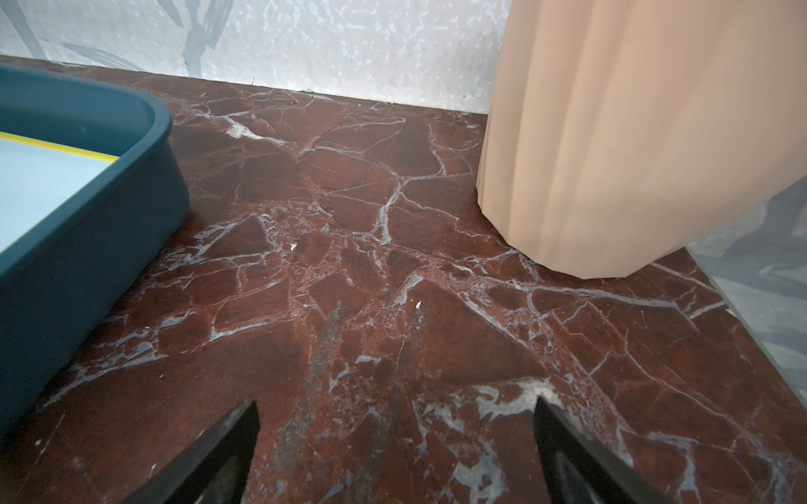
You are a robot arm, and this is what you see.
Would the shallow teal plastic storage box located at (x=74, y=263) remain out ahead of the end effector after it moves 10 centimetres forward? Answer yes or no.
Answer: No
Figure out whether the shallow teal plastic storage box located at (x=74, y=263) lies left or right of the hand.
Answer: Should be left.
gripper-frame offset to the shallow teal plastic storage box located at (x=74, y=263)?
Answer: You'd move 15.3 centimetres to the left, 2.4 centimetres up and 5.4 centimetres forward.
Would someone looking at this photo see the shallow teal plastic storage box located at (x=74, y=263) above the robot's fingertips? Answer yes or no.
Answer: Yes.
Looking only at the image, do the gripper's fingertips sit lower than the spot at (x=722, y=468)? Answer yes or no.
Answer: No.
